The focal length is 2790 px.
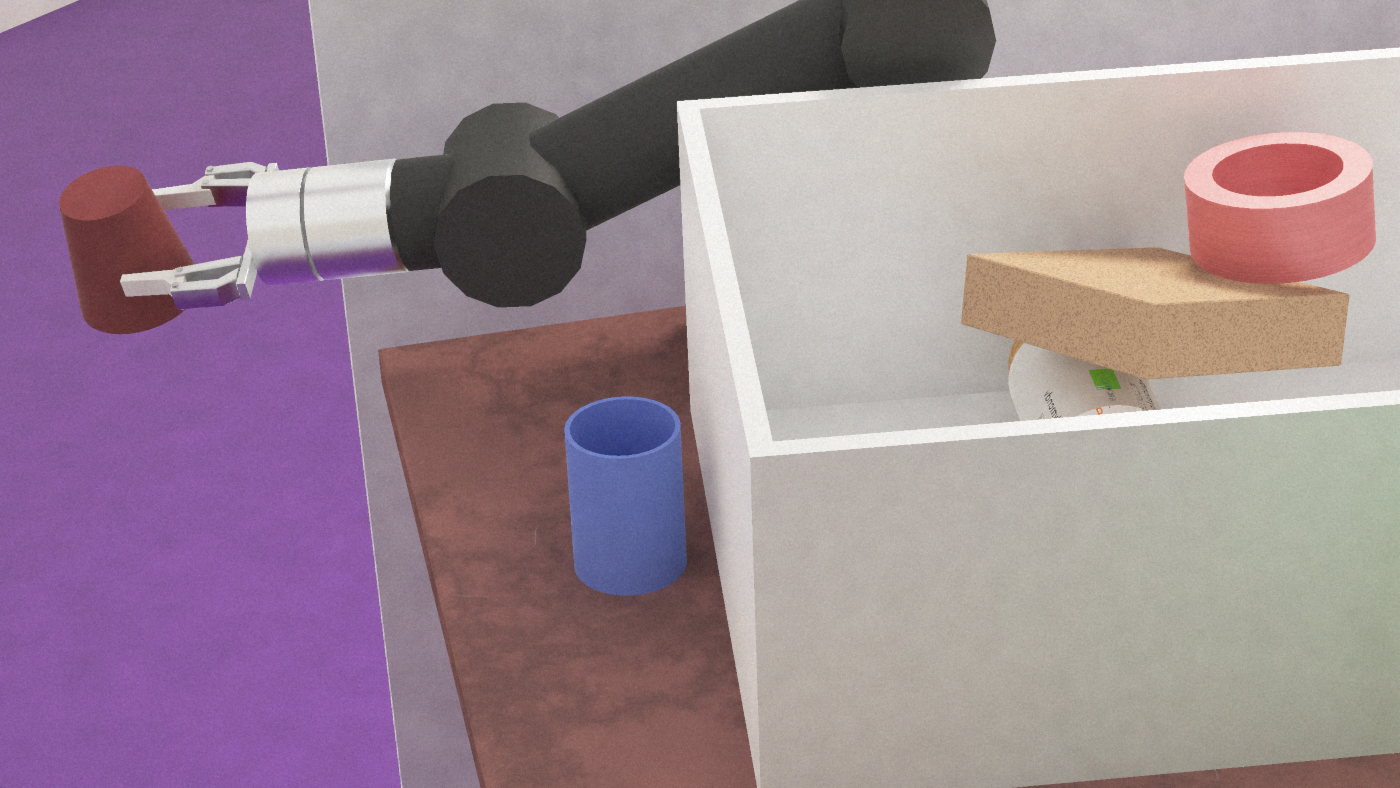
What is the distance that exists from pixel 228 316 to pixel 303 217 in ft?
6.764

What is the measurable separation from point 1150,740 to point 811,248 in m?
0.419

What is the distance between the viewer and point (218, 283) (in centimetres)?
175.2

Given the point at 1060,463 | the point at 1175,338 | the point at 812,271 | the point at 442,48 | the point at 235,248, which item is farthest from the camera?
the point at 235,248

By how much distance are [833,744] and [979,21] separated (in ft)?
1.614

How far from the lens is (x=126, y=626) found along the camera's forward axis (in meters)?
3.185

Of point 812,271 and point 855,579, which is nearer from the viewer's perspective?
point 855,579

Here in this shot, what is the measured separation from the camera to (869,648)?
1413mm

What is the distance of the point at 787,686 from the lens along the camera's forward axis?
1.421 meters

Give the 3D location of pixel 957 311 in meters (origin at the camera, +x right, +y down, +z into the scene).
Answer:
(0.163, -0.052, 1.767)

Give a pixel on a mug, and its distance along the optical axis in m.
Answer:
[626, 495], 1.593 m

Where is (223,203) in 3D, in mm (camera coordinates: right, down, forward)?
(-314, -126, 1842)

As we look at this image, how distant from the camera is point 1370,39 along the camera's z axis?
82.90 inches

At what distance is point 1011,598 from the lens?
140.5cm

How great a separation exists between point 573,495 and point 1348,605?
44.8cm

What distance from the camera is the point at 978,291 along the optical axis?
1.648 metres

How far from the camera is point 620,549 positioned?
63.49 inches

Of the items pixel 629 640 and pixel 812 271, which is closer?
pixel 629 640
